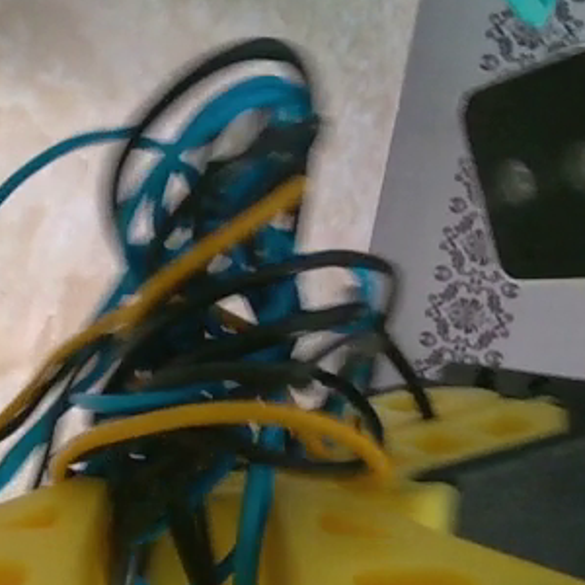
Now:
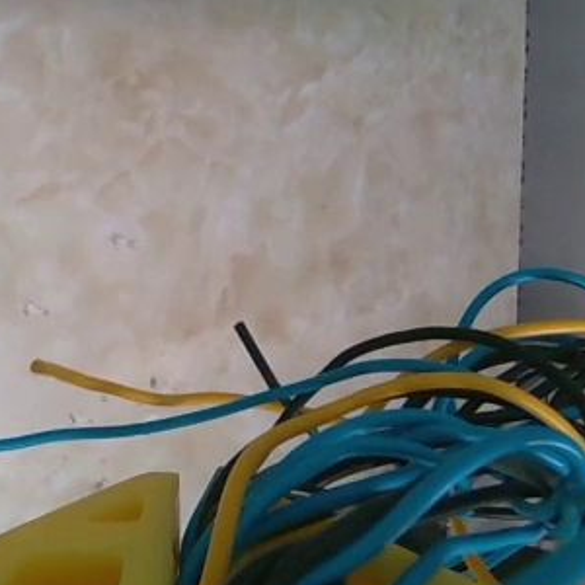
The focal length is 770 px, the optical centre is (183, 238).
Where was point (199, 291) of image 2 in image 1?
[17, 318]
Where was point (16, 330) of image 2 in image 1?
out of view
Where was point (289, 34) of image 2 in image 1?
[182, 9]
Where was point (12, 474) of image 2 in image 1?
out of view
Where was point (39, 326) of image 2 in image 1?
out of view
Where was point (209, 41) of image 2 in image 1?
out of view
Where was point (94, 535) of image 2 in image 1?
on the gripper
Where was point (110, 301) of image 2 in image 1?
out of view
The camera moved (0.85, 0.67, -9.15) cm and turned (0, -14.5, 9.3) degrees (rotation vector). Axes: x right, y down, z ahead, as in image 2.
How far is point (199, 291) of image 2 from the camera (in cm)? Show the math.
Match in image 1: (17, 318)
Lens distortion: small
Without the rotation = (17, 318) rotated by (0, 14.5, -9.3) degrees = (228, 326)
Shift in y = 326 - 291 = 35 px
Pixels from centre = 326 - 238 = 88 px
Depth = (focal length * move down - pixels from centre * move ahead) / shift = (770 * 0.67 - 88 * (-9.15)) / 35 = (515.9 - (-805.2)) / 35 = 1321.1 / 35 = 37.7 cm
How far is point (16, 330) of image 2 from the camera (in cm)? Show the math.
Match in image 1: out of view, so can't triangulate
Estimated depth: about 30.4 cm
